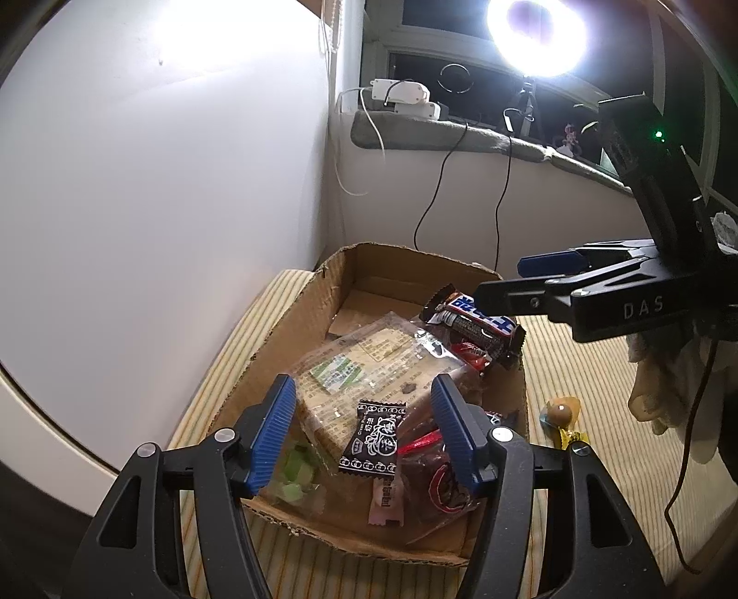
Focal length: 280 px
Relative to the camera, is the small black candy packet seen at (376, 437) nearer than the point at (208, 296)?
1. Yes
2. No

1

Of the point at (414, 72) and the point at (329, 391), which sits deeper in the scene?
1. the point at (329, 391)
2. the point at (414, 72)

2

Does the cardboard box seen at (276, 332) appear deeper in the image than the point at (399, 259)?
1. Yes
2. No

2

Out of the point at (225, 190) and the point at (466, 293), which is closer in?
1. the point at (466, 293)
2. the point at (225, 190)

2

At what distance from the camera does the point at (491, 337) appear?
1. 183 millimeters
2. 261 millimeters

1

